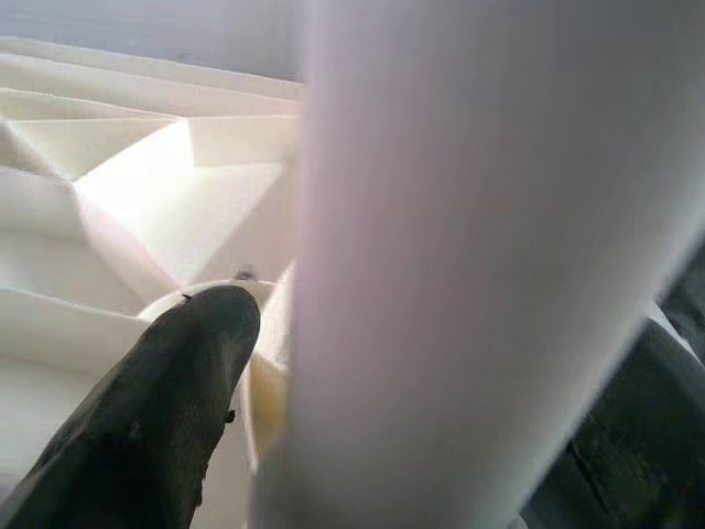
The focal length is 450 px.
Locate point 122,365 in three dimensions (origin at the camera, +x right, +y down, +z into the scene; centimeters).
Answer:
(-3.3, 1.5, 6.3)

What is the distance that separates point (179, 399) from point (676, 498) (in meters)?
0.068

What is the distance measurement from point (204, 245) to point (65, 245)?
64 millimetres

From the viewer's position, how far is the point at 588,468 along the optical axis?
68 millimetres

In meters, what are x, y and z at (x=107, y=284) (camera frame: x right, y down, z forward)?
(-0.110, 0.012, 0.199)

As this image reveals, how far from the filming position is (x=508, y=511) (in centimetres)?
6.6

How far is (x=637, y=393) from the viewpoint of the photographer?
0.064m

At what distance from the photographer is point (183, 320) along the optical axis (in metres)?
0.073

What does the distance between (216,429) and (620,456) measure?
6.2 cm

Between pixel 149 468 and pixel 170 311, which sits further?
pixel 170 311

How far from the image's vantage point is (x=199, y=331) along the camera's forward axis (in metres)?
0.072

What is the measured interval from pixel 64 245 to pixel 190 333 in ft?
0.604

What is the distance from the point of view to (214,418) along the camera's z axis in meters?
0.071

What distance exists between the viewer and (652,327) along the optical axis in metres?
0.069

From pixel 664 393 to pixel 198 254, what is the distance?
20.6 centimetres

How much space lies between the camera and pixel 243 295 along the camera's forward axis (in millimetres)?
90

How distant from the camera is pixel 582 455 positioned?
68mm

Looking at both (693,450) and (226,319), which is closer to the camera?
(693,450)

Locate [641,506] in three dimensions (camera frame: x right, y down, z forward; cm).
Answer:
(4.0, 3.4, 6.1)
